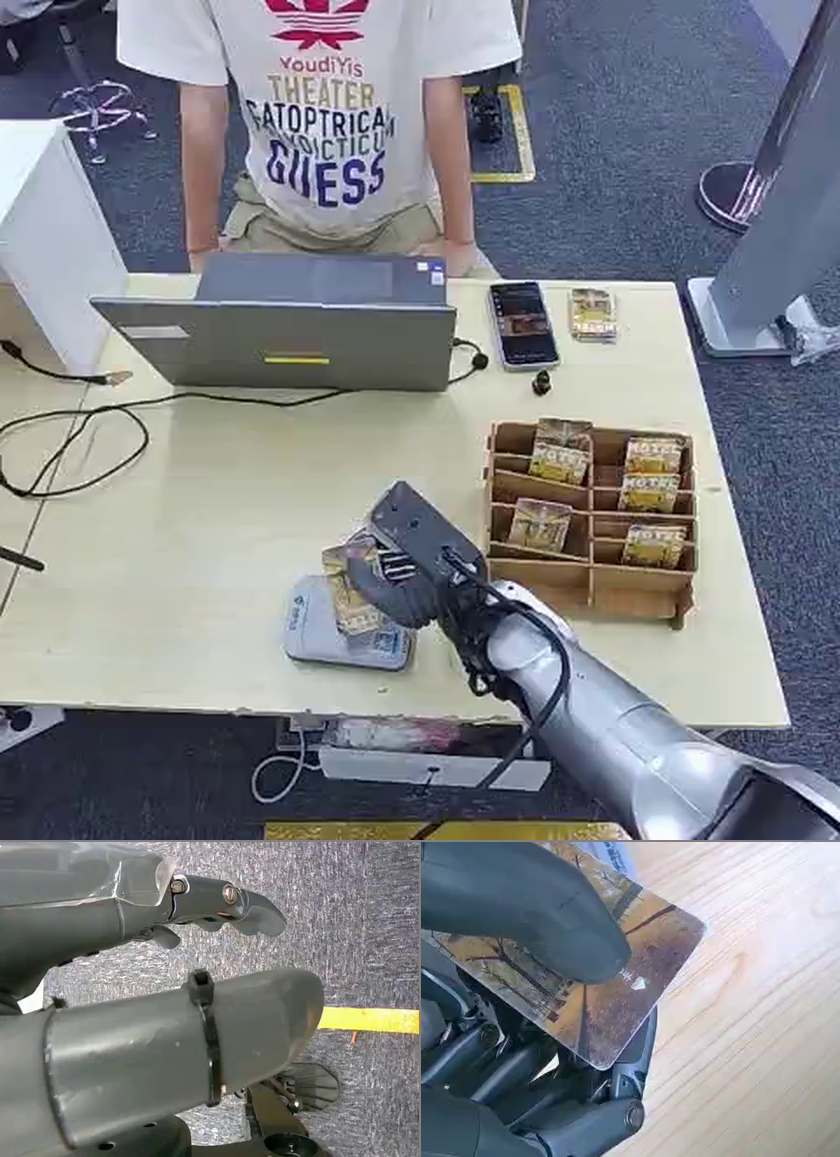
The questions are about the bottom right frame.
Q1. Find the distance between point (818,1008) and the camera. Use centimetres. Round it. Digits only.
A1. 30

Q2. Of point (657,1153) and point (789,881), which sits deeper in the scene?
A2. point (789,881)

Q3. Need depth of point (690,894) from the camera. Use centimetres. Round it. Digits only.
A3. 24

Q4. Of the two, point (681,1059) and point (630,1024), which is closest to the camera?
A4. point (630,1024)

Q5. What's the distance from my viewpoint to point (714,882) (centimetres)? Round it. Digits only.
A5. 25

